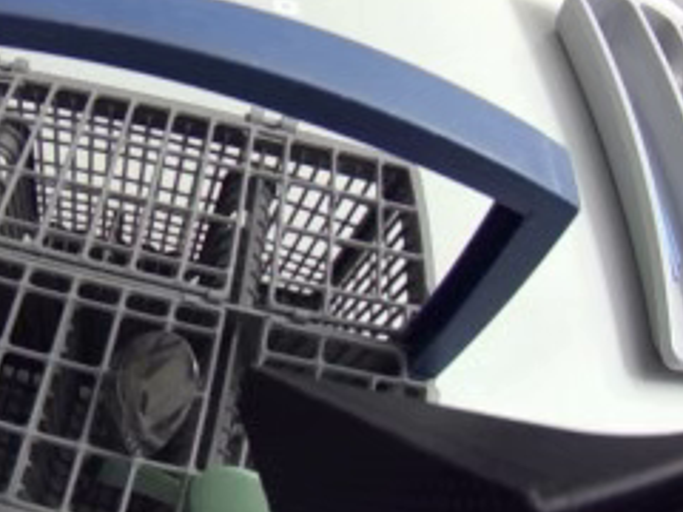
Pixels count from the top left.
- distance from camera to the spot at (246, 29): 4.1 inches
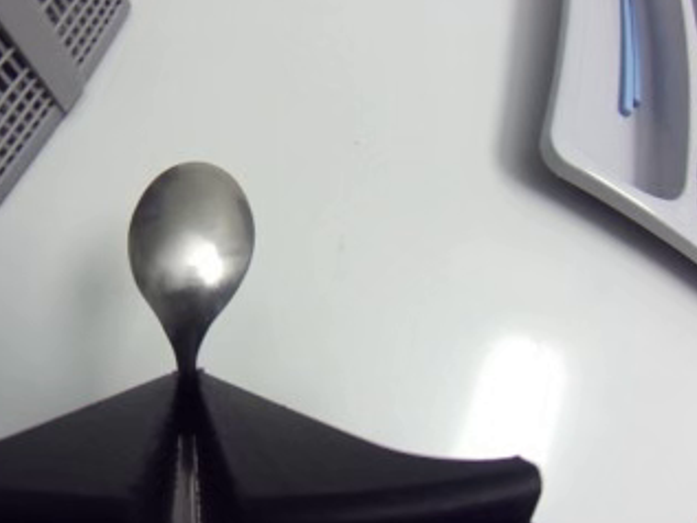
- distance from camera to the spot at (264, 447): 2.4 inches
